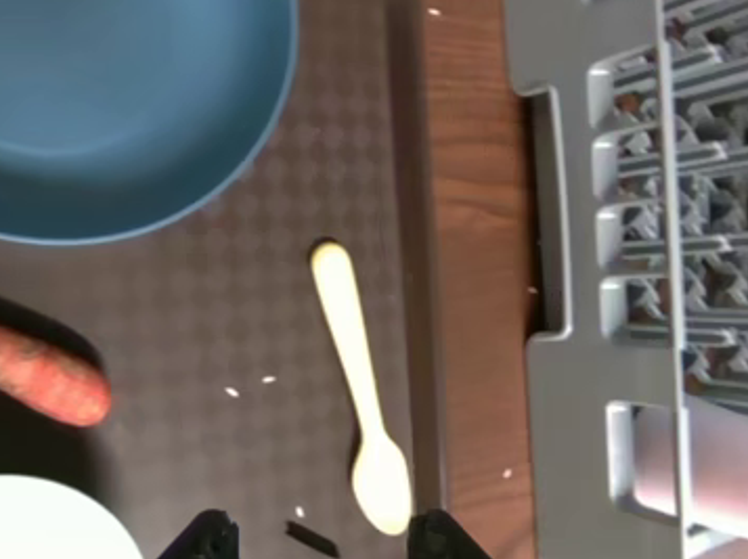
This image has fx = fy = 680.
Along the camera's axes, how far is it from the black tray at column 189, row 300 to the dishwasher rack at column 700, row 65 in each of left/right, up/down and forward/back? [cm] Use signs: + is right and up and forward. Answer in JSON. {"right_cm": 27.9, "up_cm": 13.4, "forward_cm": 6.0}
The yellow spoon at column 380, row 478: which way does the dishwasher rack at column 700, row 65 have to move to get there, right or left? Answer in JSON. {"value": "left"}
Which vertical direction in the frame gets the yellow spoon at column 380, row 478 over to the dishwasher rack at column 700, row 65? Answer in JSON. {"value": "up"}
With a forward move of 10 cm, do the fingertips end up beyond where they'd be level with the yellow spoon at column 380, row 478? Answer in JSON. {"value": false}
